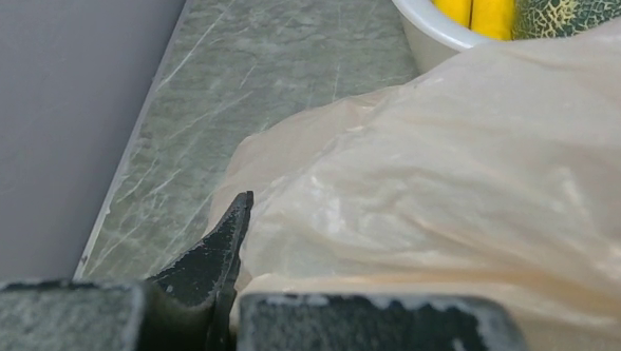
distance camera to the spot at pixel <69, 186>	416 mm.
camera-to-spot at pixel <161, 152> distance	437 mm.
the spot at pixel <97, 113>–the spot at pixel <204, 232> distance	166 mm.
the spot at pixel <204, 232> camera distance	400 mm.
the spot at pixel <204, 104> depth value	449 mm.
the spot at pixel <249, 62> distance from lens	458 mm.
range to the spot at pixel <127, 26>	457 mm.
